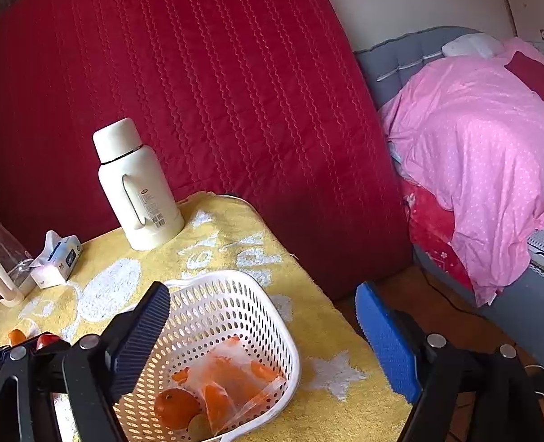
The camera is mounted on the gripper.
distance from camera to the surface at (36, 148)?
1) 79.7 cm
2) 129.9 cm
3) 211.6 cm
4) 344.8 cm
1)
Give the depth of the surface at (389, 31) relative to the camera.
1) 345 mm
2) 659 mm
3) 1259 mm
3)
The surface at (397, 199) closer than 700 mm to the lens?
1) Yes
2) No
2)
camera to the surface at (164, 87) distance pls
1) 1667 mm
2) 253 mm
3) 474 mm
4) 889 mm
4)
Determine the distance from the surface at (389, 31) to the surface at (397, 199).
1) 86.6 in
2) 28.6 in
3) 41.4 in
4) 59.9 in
3)
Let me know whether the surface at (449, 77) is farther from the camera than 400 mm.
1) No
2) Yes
2)
